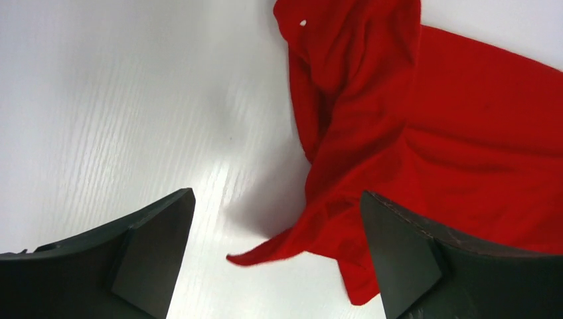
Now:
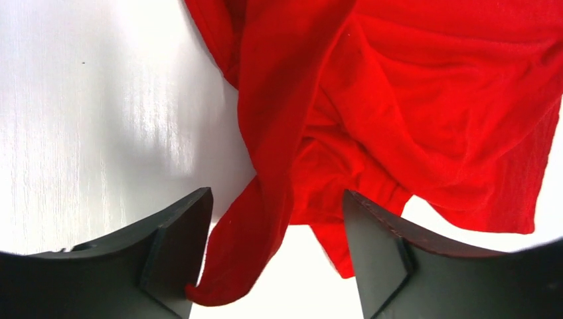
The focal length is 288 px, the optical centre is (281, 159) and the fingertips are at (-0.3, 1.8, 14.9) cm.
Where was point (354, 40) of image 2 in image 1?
[398, 154]
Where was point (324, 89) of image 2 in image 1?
[368, 178]
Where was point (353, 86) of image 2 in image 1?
[390, 182]
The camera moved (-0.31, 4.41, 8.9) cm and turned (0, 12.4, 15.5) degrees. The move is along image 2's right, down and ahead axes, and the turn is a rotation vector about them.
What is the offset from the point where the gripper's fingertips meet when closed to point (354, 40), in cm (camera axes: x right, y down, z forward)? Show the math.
In image 1: (398, 154)
Lens distortion: small
Corrected for the turn = (398, 154) rotated by (0, -12.4, -15.5) degrees = (326, 133)
Parallax in y = 133 - 40 = 93 px
Pixels from centre = 133 - 159 = -26 px
Depth = (focal length · move down - pixels from centre · move ahead) / parallax = (288 · 4.41 - (-26) · 8.9) / 93 = (1270.08 - (-231.4)) / 93 = 1501.48 / 93 = 16.1 cm
Right of the camera = (x - centre x) · depth / focal length = (354 - 281) · 16.1 / 288 = 4.1 cm
Down from the camera = (y - centre y) · depth / focal length = (40 - 159) · 16.1 / 288 = -6.7 cm
From the fingertips = (right, down, depth) - fingertips = (4.1, -6.7, 16.1) - (-0.3, 1.8, 14.9) = (4.4, -8.5, 1.2) cm
Between the fingers? no
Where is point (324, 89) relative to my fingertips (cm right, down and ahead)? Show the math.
In image 1: (368, 178)
Lens distortion: small
Corrected for the turn = (368, 178) rotated by (0, -12.4, -15.5) degrees = (306, 162)
Parallax in y = 162 - 89 = 73 px
Pixels from centre = 162 - 159 = 3 px
Depth = (focal length · move down - pixels from centre · move ahead) / parallax = (288 · 4.41 - 3 · 8.9) / 73 = (1270.08 - 26.7) / 73 = 1243.38 / 73 = 17.0 cm
Right of the camera = (x - centre x) · depth / focal length = (324 - 281) · 17.0 / 288 = 2.5 cm
Down from the camera = (y - centre y) · depth / focal length = (89 - 159) · 17.0 / 288 = -4.1 cm
From the fingertips = (right, down, depth) - fingertips = (2.5, -4.1, 17.0) - (-0.3, 1.8, 14.9) = (2.8, -5.9, 2.1) cm
Between the fingers? no
